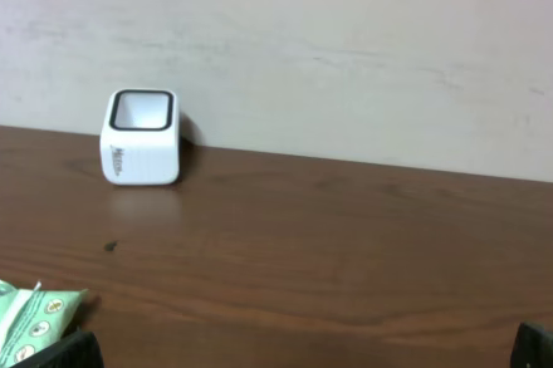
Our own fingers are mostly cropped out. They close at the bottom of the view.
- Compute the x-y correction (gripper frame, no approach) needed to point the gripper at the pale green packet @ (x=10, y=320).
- 19.2 cm left; 10.5 cm down
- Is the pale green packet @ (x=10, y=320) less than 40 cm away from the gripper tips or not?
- yes
